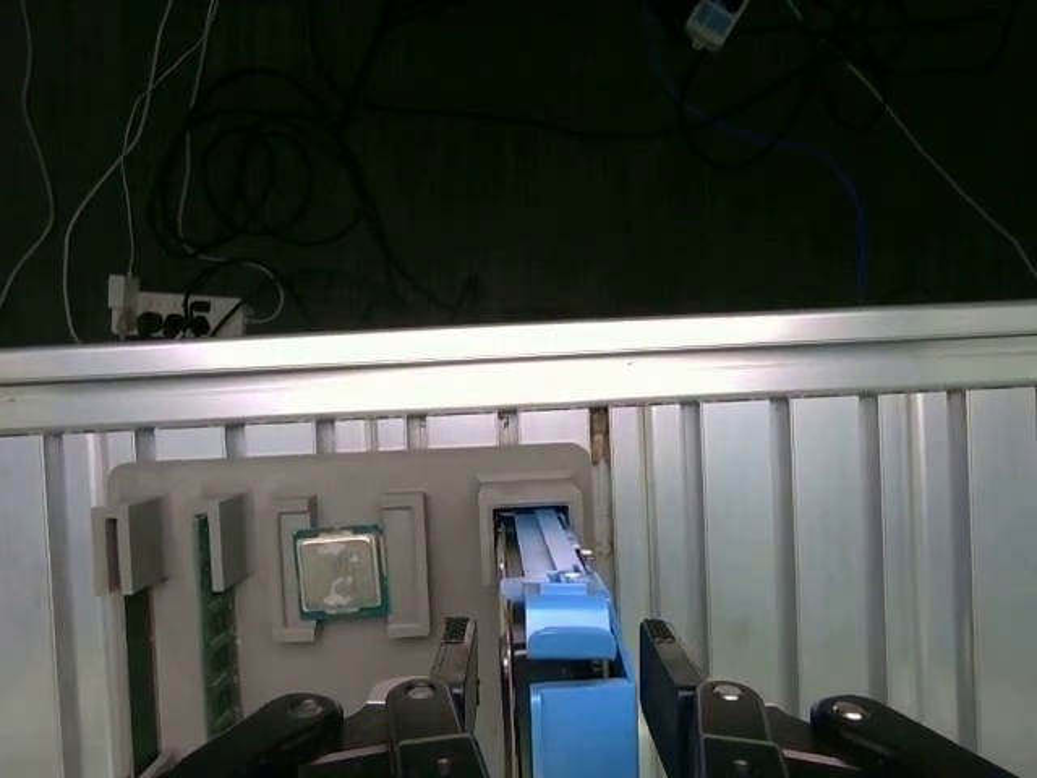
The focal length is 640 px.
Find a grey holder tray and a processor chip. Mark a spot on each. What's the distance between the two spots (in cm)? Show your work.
Grey holder tray: at (260, 485), depth ≈ 27.0 cm
Processor chip: at (341, 569), depth ≈ 26.0 cm
Gap in the image plane ≈ 5.0 cm
Depth gap = 27.0 − 26.0 = 1.0 cm
Straight-line distance = √(gap in the image plane² + depth gap²) = √(5.0² + 1.0²) = 5.1 cm
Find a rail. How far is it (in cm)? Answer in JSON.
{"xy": [519, 363], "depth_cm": 28.1}
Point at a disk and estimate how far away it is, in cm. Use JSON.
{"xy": [571, 713], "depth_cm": 12.1}
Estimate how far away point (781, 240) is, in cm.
111.1
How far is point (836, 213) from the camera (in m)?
1.111
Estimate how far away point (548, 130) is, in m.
1.100
